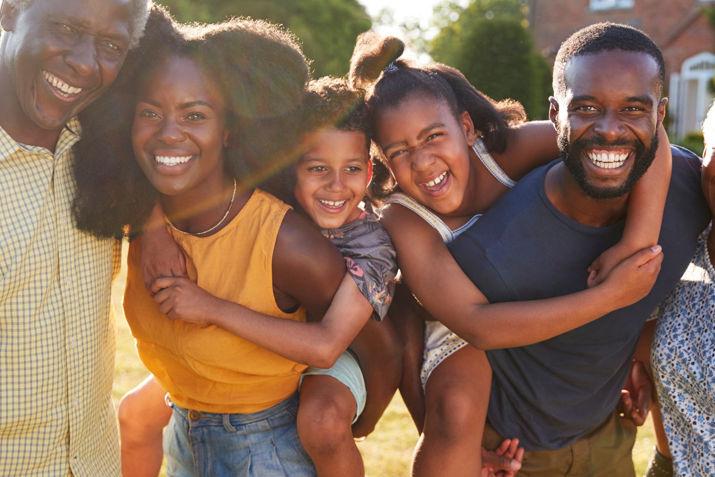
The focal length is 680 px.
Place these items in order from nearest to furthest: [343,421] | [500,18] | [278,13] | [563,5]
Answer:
[343,421] < [500,18] < [278,13] < [563,5]

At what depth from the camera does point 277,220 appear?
2.53 meters

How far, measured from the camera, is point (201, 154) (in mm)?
2509

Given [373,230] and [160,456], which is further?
[160,456]

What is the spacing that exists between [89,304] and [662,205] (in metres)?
2.14

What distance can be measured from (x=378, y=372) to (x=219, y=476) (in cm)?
75

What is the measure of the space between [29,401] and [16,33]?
1193 millimetres

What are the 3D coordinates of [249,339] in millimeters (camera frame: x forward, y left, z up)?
(2435, 377, -353)

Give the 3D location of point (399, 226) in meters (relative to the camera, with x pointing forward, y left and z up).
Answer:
(2.84, -0.18, 0.05)

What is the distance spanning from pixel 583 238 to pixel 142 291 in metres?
1.75

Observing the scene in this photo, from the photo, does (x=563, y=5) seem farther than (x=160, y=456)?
Yes

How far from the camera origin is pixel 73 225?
2372 mm

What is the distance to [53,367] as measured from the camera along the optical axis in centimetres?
233

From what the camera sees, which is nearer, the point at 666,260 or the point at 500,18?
the point at 666,260

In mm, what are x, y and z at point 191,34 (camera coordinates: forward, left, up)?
(2588, 624, 768)

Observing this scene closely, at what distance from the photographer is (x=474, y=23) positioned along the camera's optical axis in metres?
15.0

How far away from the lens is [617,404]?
3188 mm

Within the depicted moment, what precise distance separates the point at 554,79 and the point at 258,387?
171 cm

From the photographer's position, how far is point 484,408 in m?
2.85

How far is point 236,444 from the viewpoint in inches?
104

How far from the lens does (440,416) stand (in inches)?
110

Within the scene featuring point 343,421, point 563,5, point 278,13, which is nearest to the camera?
point 343,421

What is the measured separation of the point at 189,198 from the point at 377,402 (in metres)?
1.15
